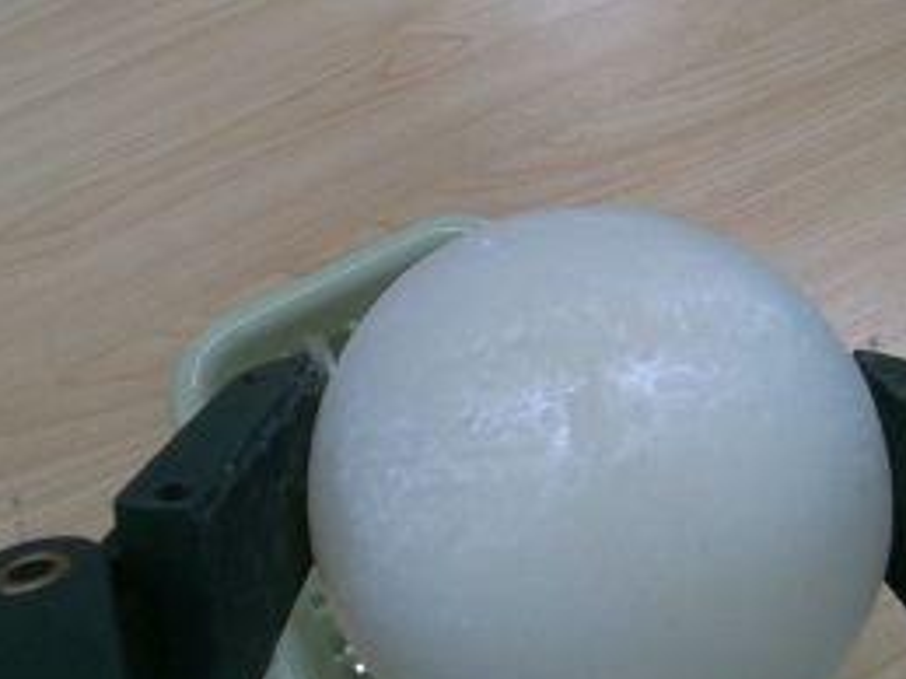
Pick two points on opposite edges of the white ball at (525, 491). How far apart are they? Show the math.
Actual size ≈ 5.9 cm
Edge pixels: (313, 491), (886, 491)
Size in the image = 886 - 313 = 573 px
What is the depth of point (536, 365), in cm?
7.5
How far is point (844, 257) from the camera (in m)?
0.201
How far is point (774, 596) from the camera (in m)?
0.071
